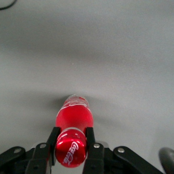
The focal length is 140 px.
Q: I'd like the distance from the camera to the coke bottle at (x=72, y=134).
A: 0.118 metres.
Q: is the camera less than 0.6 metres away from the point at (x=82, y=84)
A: yep
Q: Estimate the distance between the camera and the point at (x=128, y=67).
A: Looks like 0.315 metres.
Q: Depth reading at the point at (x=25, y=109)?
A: 0.311 metres from the camera.
